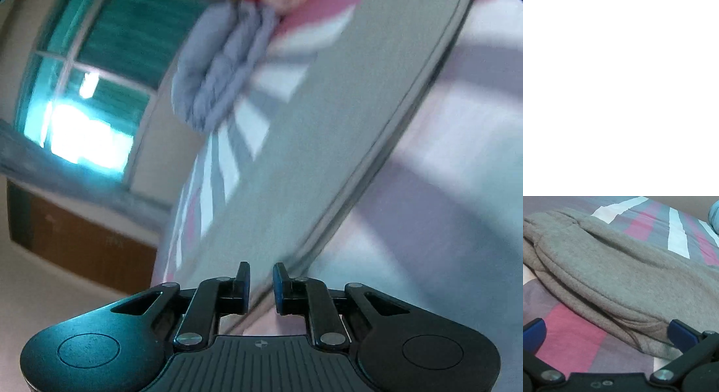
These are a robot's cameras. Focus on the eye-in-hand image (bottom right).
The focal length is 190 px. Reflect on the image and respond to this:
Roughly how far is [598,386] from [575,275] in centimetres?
12.8

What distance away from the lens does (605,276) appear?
19.1 centimetres

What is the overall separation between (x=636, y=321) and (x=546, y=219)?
0.533 ft

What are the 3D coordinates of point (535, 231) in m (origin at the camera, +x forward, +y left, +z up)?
(0.186, 0.093, 0.067)

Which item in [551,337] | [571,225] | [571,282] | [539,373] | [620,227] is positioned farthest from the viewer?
[620,227]

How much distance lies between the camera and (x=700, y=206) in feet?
4.83

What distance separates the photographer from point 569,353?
0.13 metres

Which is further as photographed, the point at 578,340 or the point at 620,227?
the point at 620,227

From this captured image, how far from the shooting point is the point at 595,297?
16.4 centimetres

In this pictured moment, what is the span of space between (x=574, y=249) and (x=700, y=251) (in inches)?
14.74

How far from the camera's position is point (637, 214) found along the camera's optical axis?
0.56m

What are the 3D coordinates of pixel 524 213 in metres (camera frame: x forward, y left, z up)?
(0.302, 0.179, 0.147)

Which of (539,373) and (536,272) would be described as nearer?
(539,373)

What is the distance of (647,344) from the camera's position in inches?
6.20

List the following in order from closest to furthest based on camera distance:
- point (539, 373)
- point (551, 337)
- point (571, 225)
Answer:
point (539, 373) → point (551, 337) → point (571, 225)

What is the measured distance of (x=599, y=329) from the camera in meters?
0.16

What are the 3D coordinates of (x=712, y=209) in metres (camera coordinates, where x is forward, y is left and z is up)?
(1.059, -0.609, 0.534)

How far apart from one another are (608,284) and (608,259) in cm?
4.5

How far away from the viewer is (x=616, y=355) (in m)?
0.14

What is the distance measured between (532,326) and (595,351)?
2.08 inches

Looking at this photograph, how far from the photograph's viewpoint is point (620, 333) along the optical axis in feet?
0.53

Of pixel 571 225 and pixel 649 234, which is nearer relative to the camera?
pixel 571 225

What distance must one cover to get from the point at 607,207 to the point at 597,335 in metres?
0.47
